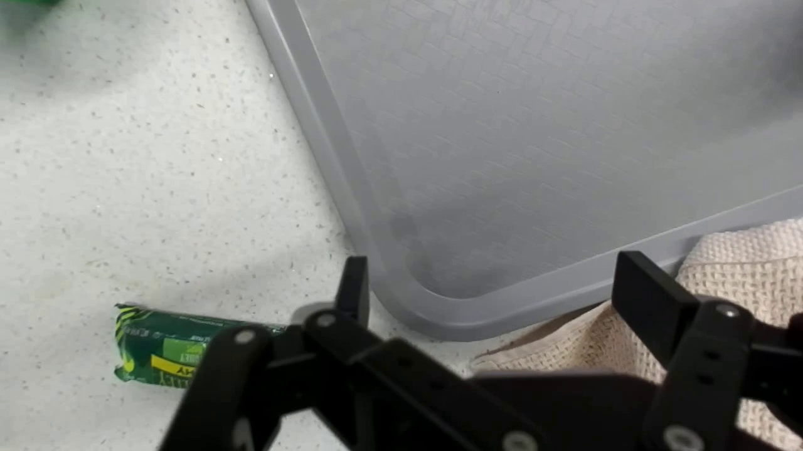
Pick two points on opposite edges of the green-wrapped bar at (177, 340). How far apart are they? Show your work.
Physical size ≈ 4.3 cm
Edges: (171, 387), (182, 314)
Size in pixels = sqrt((182 - 171)^2 + (387 - 314)^2) = 74 px
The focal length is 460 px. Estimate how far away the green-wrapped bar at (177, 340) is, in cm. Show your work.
Distance = focal length * physical size / size in pixels = 460 * 4.3 / 74 = 26.7 cm
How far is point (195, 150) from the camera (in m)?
0.258
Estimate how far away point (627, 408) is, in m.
0.085
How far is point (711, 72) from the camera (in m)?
0.240
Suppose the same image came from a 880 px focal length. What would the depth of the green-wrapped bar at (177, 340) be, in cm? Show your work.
Distance = focal length * physical size / size in pixels = 880 * 4.3 / 74 = 51.1 cm
